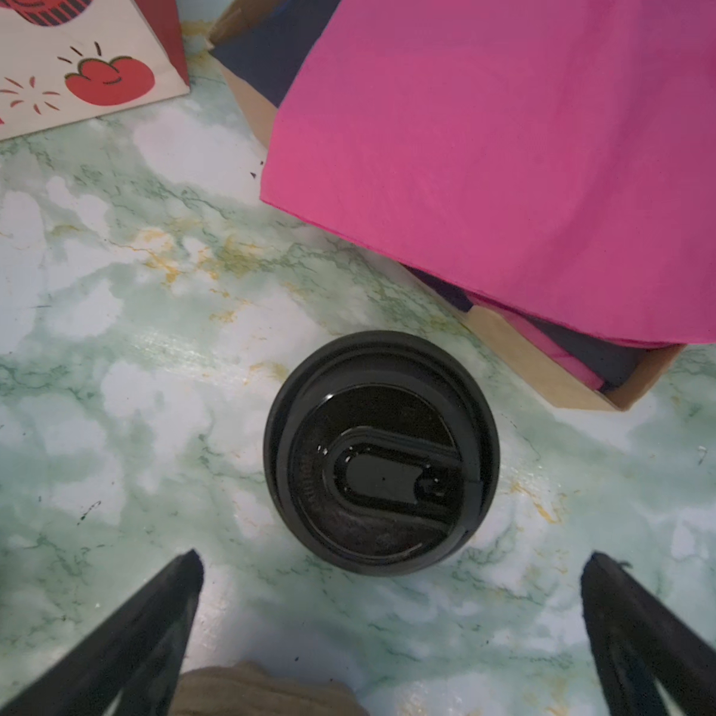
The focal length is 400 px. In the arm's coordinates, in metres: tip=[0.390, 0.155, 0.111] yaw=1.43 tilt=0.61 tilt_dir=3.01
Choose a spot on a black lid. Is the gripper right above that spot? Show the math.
Black lid: at (382, 443)
Going straight down, the gripper lands at: (384, 521)
Gap right in the picture ≈ -0.002 m
Gap up in the picture ≈ 0.026 m
Picture right, in the arm's axes = (cos(yaw), sin(yaw)) = (cos(1.43), sin(1.43)) = (0.140, 0.990)
Picture up, in the arm's axes = (-sin(yaw), cos(yaw)) = (-0.990, 0.140)
Move = gap right × picture right + gap up × picture up = -0.002 × (0.140, 0.990) + 0.026 × (-0.990, 0.140) = (-0.026, 0.002) m
Goal = tip + move = (0.390, 0.155) + (-0.026, 0.002) = (0.364, 0.157) m
Distance to move = √((-0.026)² + 0.002²) = 0.026 m
Lined up (within 0.02 m)? 0.026 ≥ 0.02, so no
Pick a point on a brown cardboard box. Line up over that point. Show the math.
Brown cardboard box: at (250, 100)
Going straight down, the gripper lands at: (384, 521)
Gap right in the picture ≈ -0.055 m
Gap up in the picture ≈ 0.153 m
Picture right, in the arm's axes = (cos(yaw), sin(yaw)) = (cos(1.43), sin(1.43)) = (0.140, 0.990)
Picture up, in the arm's axes = (-sin(yaw), cos(yaw)) = (-0.990, 0.140)
Move = gap right × picture right + gap up × picture up = -0.055 × (0.140, 0.990) + 0.153 × (-0.990, 0.140) = (-0.159, -0.033) m
Goal = tip + move = (0.390, 0.155) + (-0.159, -0.033) = (0.231, 0.122) m
Distance to move = √((-0.159)² + (-0.033)²) = 0.162 m
Already lined up (within 0.02 m)? 0.162 ≥ 0.02, so no
